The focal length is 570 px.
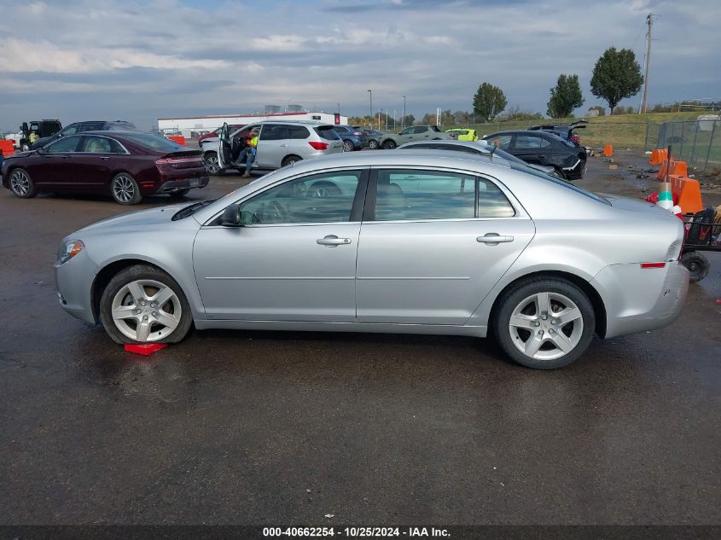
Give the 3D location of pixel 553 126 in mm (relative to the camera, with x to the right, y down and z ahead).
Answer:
(9843, -7317, 29266)

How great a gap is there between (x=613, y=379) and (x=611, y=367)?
0.23 m

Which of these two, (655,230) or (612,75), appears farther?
(612,75)

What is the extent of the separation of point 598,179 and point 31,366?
1853 cm

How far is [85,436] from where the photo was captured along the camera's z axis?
3441 millimetres

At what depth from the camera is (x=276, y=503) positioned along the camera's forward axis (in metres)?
2.82

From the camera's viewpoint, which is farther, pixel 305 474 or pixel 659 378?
pixel 659 378

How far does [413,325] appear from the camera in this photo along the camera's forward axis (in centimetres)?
430

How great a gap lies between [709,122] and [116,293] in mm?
20433

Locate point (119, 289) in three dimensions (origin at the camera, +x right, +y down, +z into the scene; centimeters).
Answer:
(-194, 16, 460)

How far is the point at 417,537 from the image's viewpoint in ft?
8.54

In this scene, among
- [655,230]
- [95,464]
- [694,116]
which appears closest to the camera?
[95,464]

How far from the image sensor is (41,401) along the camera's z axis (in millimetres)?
3883

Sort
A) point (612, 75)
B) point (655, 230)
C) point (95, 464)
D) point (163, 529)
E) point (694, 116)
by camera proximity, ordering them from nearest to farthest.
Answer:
point (163, 529) → point (95, 464) → point (655, 230) → point (694, 116) → point (612, 75)

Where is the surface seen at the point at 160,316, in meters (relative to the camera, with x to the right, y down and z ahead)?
(-1.62, 0.38, 4.64)

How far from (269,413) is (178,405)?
63 cm

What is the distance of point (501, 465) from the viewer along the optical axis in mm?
3119

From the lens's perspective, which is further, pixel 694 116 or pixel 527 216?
pixel 694 116

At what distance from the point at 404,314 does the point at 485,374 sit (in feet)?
2.42

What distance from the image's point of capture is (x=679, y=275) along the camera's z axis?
4.11 m

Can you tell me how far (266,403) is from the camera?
3.83 meters

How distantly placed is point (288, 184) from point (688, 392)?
3.23 metres

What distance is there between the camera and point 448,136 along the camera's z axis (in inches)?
1196
